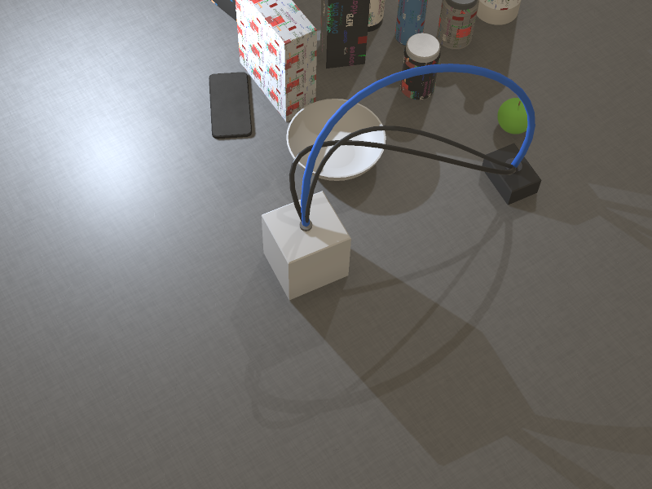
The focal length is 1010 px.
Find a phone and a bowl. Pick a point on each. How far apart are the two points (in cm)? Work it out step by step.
Phone: pixel (230, 105), depth: about 183.0 cm
Bowl: pixel (345, 156), depth: about 178.0 cm
Difference in the image plane: about 23.0 cm
Depth difference = 183.0 - 178.0 = 5.0 cm
Distance = sqrt(difference in the image plane^2 + depth difference^2) = sqrt(23.0^2 + 5.0^2) = 23.5 cm
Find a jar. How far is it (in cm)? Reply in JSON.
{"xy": [420, 56], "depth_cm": 175.9}
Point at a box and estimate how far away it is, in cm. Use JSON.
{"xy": [279, 52], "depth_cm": 169.0}
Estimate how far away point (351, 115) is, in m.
1.802
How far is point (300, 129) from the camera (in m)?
1.785
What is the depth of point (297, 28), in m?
1.669
